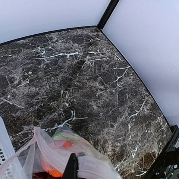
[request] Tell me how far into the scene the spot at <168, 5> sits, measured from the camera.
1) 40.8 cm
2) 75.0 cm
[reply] 1
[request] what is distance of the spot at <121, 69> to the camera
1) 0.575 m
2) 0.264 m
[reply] 1
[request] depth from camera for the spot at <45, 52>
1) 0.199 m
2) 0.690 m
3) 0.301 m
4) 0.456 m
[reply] 4
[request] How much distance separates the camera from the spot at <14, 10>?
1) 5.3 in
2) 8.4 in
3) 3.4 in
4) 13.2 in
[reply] 4
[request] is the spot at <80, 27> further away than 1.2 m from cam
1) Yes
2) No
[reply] 2
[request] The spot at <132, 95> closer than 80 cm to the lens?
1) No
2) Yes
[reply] 2
